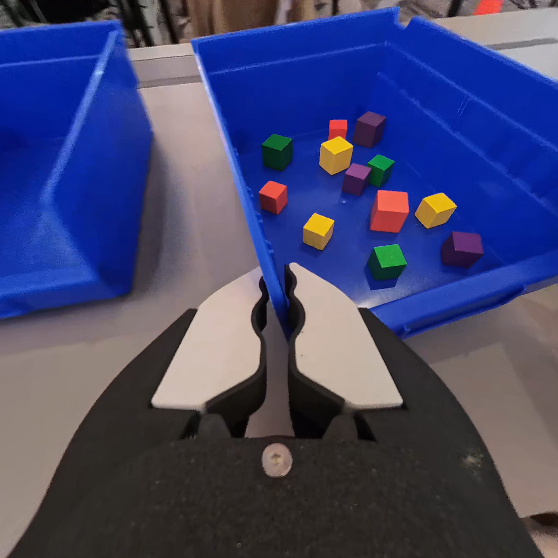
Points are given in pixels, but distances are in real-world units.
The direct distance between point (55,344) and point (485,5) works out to 212.1 cm.
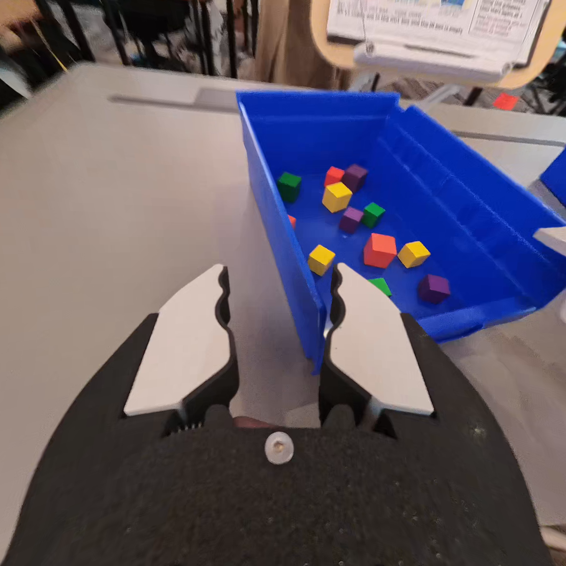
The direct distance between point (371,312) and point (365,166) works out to 34.5 cm.
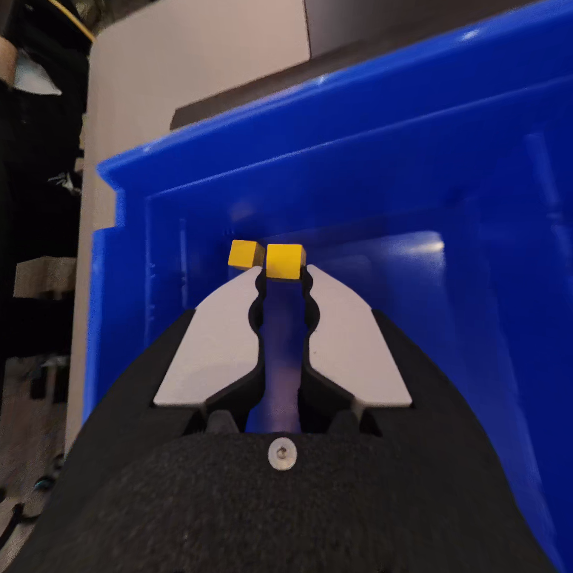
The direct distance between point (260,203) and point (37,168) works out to 76.8 cm.
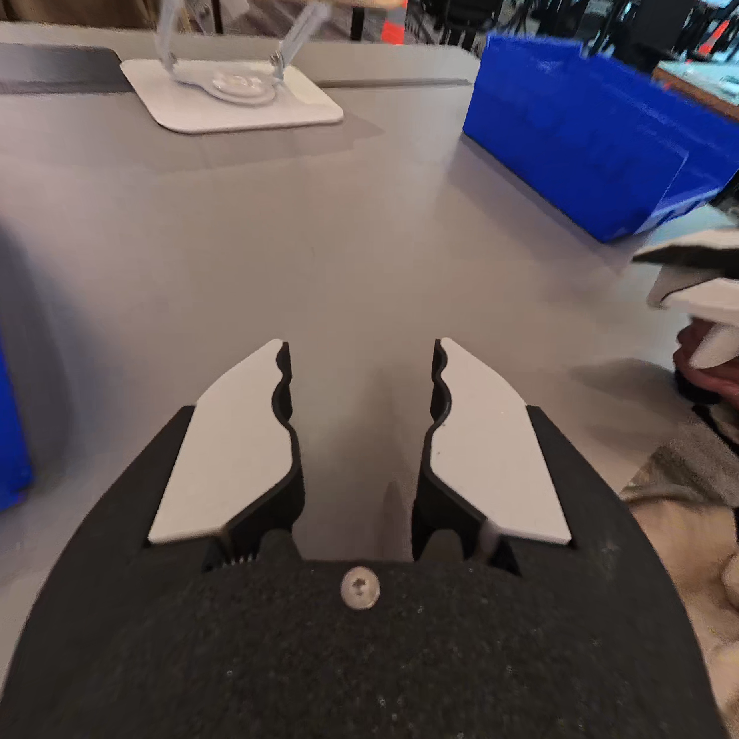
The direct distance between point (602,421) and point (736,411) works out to 12.9 cm.
